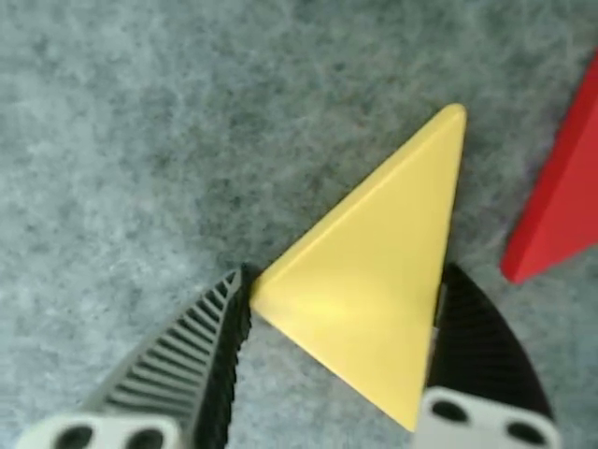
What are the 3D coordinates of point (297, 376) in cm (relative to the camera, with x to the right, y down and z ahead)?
(0.3, 4.8, 13.2)

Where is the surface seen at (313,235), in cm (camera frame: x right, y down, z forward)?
(0.6, 0.4, 10.2)

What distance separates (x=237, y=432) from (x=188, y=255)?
6.9 centimetres

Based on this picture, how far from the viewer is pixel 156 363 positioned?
3.41 inches

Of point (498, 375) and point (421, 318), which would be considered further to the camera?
point (421, 318)

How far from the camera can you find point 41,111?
9.5cm

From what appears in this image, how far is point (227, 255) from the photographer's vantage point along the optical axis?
0.373 ft

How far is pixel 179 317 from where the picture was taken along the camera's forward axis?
0.320ft

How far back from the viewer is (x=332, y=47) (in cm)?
8.9

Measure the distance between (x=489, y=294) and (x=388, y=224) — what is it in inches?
1.74

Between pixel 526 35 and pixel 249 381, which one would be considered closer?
pixel 526 35

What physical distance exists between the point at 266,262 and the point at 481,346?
0.055 meters

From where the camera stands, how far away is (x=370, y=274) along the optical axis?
102 millimetres

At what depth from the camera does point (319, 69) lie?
0.299 feet

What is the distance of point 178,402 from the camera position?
78mm

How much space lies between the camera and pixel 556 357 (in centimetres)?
13.1

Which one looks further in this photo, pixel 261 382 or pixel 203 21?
pixel 261 382

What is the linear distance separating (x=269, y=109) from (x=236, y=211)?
27 mm

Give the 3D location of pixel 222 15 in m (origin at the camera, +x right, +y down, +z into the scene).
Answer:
(-0.013, -0.041, 0.087)
